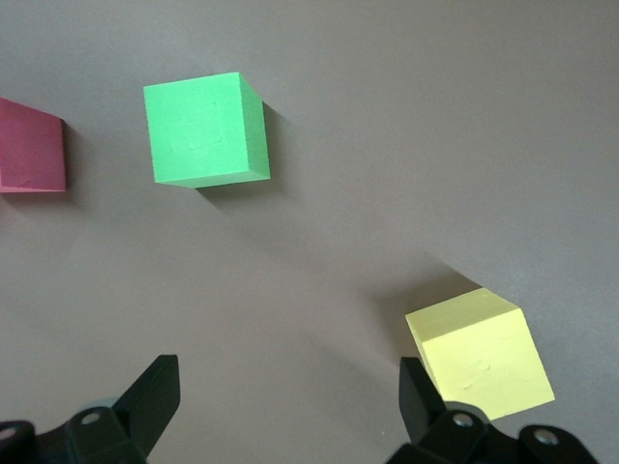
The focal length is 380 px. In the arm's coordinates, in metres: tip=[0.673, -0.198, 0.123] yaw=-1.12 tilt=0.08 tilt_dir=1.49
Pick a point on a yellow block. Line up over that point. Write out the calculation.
Yellow block: pixel (474, 340)
Where the gripper would land: (311, 308)
Offset right in the picture ≈ 0.103 m
Offset up in the picture ≈ -0.005 m
Picture right, in the arm's axes = (cos(yaw), sin(yaw)) = (cos(-1.12), sin(-1.12)) = (0.436, -0.900)
Picture up, in the arm's axes = (-sin(yaw), cos(yaw)) = (0.900, 0.436)
Move = offset right · picture right + offset up · picture up = 0.103 · (0.436, -0.900) + (-0.005) · (0.900, 0.436) = (0.040, -0.095) m
Goal = tip + move = (0.673, -0.198) + (0.040, -0.095) = (0.713, -0.293) m
Length of the move = √(0.040² + (-0.095)²) = 0.103 m
Lined up already (within 0.02 m)? 0.103 ≥ 0.02, so no
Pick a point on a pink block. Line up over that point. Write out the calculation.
Pink block: pixel (31, 132)
Where the gripper would land: (311, 308)
Offset right in the picture ≈ -0.198 m
Offset up in the picture ≈ 0.137 m
Picture right, in the arm's axes = (cos(yaw), sin(yaw)) = (cos(-1.12), sin(-1.12)) = (0.436, -0.900)
Picture up, in the arm's axes = (-sin(yaw), cos(yaw)) = (0.900, 0.436)
Move = offset right · picture right + offset up · picture up = -0.198 · (0.436, -0.900) + 0.137 · (0.900, 0.436) = (0.037, 0.238) m
Goal = tip + move = (0.673, -0.198) + (0.037, 0.238) = (0.710, 0.040) m
Length of the move = √(0.037² + 0.238²) = 0.241 m
Lined up already (within 0.02 m)? 0.241 ≥ 0.02, so no
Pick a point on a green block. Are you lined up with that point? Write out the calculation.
Green block: pixel (205, 120)
Where the gripper would land: (311, 308)
Offset right in the picture ≈ -0.057 m
Offset up in the picture ≈ 0.132 m
Picture right, in the arm's axes = (cos(yaw), sin(yaw)) = (cos(-1.12), sin(-1.12)) = (0.436, -0.900)
Picture up, in the arm's axes = (-sin(yaw), cos(yaw)) = (0.900, 0.436)
Move = offset right · picture right + offset up · picture up = -0.057 · (0.436, -0.900) + 0.132 · (0.900, 0.436) = (0.094, 0.109) m
Goal = tip + move = (0.673, -0.198) + (0.094, 0.109) = (0.767, -0.089) m
Length of the move = √(0.094² + 0.109²) = 0.144 m
Lined up (within 0.02 m)? 0.144 ≥ 0.02, so no
